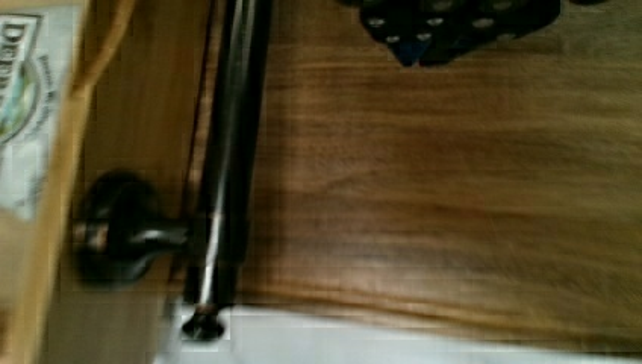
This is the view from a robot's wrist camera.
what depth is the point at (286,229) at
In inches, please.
10.2 inches
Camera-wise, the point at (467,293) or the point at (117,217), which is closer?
the point at (117,217)
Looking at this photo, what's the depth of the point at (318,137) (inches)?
10.5 inches
